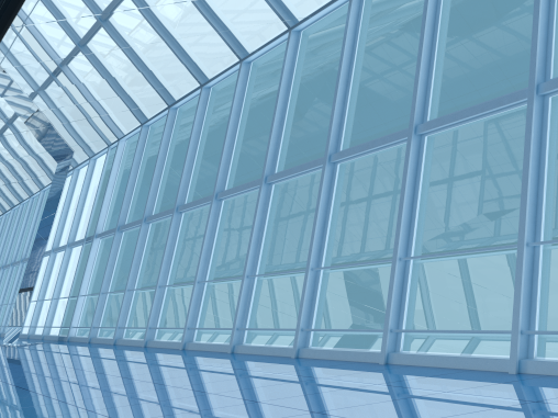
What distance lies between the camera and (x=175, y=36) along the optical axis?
1227 centimetres

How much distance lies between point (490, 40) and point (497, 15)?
1640mm

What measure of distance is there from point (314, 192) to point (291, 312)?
4.70 meters

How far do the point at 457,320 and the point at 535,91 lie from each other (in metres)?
33.6

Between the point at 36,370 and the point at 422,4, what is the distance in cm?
3501

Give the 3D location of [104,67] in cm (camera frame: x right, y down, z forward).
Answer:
(-247, -197, 1315)

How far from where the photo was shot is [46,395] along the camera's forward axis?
9532mm

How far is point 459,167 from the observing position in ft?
140

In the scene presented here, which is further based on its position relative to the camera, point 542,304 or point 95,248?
point 542,304

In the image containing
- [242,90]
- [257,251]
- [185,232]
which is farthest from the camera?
[185,232]

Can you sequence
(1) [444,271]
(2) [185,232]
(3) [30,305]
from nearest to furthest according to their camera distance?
(3) [30,305], (2) [185,232], (1) [444,271]

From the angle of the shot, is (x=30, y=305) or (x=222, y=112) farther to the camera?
(x=222, y=112)

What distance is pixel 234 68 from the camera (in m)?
16.2

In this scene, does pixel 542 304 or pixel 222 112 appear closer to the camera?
pixel 222 112

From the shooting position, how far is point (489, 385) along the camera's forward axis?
7088mm

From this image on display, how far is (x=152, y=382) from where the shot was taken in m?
9.88

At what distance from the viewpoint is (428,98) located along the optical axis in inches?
393

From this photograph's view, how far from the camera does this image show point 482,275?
139ft

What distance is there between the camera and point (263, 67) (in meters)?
38.5

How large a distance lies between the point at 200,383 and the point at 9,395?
6.63 ft

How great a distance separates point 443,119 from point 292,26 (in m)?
4.92

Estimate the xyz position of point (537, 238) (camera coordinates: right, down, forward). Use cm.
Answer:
(211, 22, 788)

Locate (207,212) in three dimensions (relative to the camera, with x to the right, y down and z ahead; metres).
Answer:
(-2.52, 0.04, 33.88)
